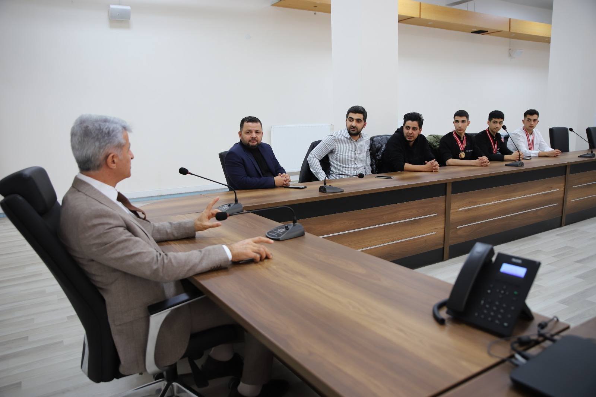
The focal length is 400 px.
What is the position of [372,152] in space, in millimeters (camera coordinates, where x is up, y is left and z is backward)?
(496, -799, -4301)

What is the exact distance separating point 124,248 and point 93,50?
5.42 metres

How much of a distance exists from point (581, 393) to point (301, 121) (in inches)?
276

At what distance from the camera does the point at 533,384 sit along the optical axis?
2.39 feet

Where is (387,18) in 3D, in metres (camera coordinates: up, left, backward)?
(2.09, -1.04, -4.68)

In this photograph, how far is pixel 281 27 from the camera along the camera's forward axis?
7008mm

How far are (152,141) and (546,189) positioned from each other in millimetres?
5241

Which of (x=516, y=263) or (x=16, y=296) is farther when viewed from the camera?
(x=16, y=296)

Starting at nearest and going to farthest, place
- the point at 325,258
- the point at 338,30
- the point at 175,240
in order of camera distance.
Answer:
the point at 325,258
the point at 175,240
the point at 338,30

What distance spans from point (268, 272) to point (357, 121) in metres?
2.73

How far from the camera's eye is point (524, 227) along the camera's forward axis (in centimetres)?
408

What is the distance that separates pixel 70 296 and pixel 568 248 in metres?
4.02

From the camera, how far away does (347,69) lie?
188 inches

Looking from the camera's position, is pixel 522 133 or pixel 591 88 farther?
pixel 591 88

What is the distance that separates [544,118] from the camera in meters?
7.44

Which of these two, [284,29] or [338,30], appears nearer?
[338,30]

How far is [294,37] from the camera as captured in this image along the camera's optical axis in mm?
7160

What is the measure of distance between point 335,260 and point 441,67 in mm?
8649

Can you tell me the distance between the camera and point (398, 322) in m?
1.03

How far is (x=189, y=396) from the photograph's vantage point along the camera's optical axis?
5.46 feet

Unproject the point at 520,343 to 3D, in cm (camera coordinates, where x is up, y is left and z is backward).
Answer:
(-32, -50, -90)

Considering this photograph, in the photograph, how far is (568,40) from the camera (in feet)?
22.9

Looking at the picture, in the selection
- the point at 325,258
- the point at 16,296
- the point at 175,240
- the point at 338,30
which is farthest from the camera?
the point at 338,30
